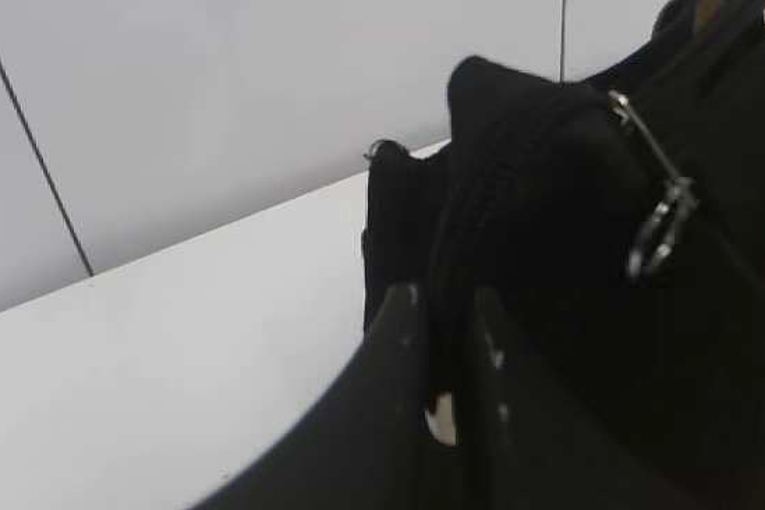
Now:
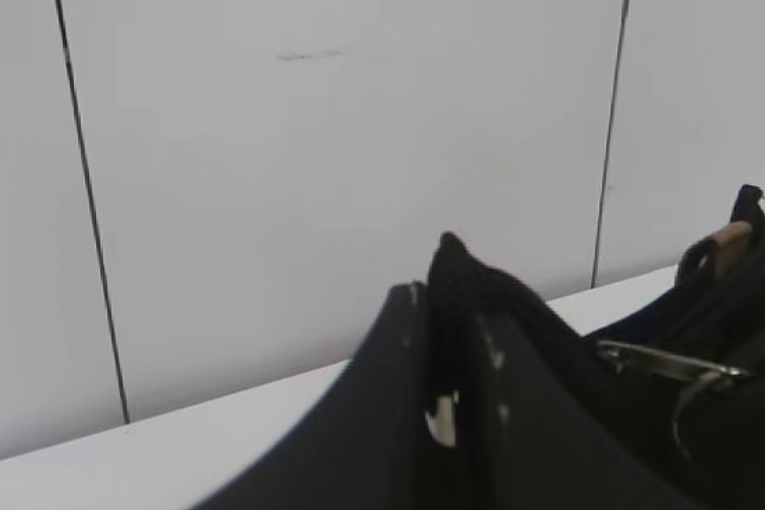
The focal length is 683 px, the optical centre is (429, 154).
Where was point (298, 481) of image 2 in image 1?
on the gripper
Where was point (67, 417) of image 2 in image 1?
[24, 277]
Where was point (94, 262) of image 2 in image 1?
[9, 111]
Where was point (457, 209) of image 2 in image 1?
[410, 21]
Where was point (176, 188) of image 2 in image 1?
[84, 19]
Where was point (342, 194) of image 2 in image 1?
[278, 12]
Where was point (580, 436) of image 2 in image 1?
on the gripper
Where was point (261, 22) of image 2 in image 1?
out of view
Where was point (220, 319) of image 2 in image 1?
[169, 162]
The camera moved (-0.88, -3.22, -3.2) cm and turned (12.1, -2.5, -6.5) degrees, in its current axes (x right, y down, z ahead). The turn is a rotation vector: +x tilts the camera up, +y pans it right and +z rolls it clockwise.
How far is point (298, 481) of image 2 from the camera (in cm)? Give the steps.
Match in image 1: it moves with the camera, so can't triangulate
Depth by eye ≈ 6.5 cm
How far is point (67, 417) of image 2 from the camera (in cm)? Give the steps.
Match in image 1: (24, 277)
Lens distortion: small
With the camera's turn undone = (24, 277) rotated by (-12.1, 2.5, 6.5) degrees = (23, 381)
Parallax in x = 23 − 67 = -44 px
Pixels from centre = 23 − 429 = -406 px
Depth = (focal length × move right − pixels from centre × move ahead) / parallax = (683 × (-0.88) − (-406) × (-3.2)) / (-44) = (-601.04 − 1299.2) / (-44) = -1900.24 / (-44) = 43.2 cm
